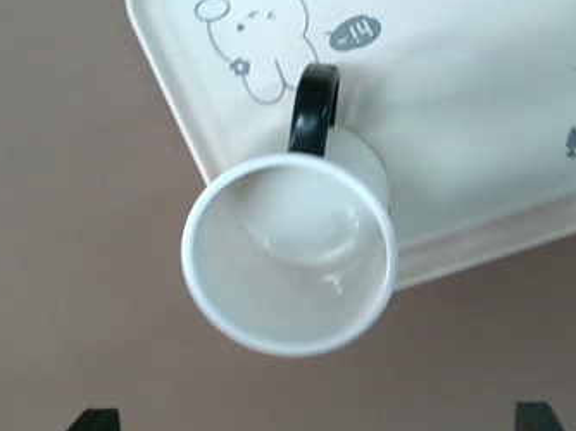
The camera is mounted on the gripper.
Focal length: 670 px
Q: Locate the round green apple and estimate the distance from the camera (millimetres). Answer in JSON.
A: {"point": null, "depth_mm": null}
